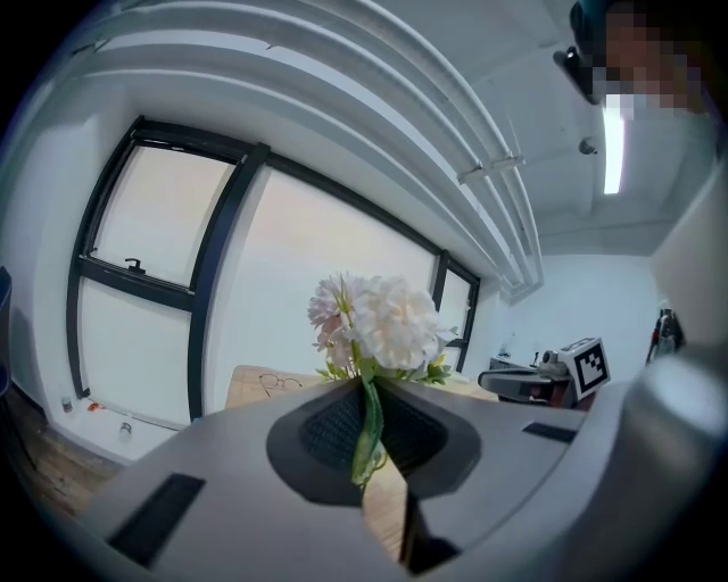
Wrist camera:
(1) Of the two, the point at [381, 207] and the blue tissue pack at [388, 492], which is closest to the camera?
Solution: Not in the image.
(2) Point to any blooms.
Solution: [381, 318]
